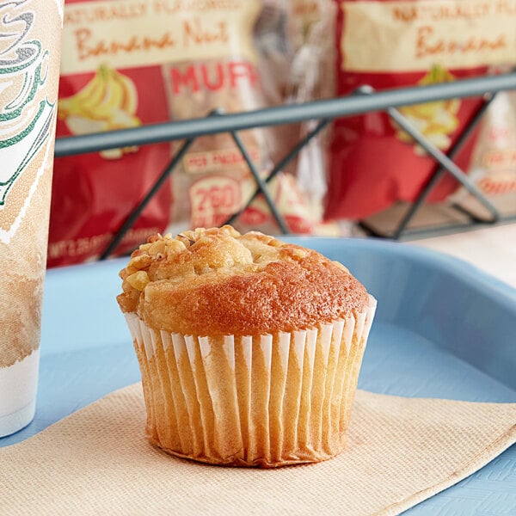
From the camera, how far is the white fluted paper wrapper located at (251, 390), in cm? 36.2
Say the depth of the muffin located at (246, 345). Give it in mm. 355
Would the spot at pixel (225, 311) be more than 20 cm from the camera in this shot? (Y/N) Y.
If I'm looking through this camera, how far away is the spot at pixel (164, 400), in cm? 37.1
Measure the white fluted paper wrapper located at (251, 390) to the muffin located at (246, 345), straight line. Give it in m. 0.014
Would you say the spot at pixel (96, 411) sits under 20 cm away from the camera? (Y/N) N.
